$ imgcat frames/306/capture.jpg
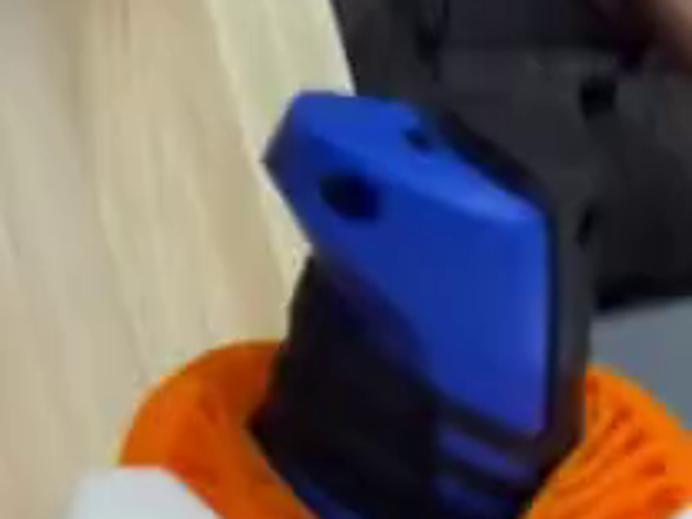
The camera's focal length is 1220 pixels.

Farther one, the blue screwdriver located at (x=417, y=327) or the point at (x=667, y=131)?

The point at (x=667, y=131)

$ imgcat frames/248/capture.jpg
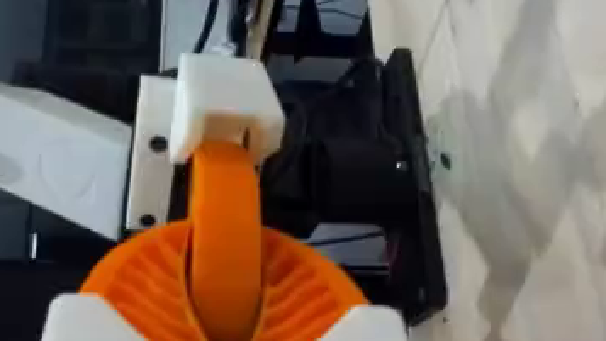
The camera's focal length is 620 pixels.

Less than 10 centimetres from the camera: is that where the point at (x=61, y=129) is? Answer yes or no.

No

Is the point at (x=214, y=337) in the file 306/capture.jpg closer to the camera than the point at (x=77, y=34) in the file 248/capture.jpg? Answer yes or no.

Yes

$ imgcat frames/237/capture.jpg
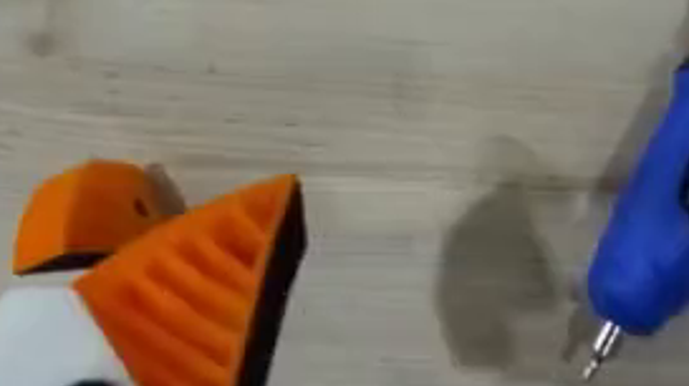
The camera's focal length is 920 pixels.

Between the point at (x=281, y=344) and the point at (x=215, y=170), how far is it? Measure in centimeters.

8.1 centimetres

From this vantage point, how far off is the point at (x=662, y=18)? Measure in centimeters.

37.7 centimetres

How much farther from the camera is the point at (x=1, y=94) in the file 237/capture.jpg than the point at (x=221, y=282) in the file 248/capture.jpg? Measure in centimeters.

28.8 centimetres

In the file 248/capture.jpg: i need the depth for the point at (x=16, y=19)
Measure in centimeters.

250.2 centimetres

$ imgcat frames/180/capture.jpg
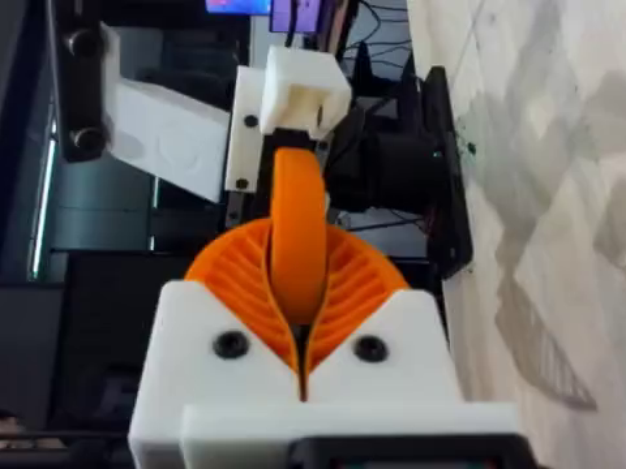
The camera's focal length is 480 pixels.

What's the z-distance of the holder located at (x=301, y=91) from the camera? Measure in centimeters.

22.3 centimetres

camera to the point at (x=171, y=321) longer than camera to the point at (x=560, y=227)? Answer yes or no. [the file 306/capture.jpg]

Yes

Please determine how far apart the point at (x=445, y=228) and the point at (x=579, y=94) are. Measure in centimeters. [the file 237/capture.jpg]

8.2 centimetres

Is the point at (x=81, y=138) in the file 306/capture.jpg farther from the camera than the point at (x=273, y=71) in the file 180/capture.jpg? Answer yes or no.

Yes

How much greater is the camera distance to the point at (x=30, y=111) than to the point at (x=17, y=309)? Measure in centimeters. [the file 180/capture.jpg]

85.3 centimetres

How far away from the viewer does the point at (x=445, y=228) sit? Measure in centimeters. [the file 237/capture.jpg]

39.9 centimetres

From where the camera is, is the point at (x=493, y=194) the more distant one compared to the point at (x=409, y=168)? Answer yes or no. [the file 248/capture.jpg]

No

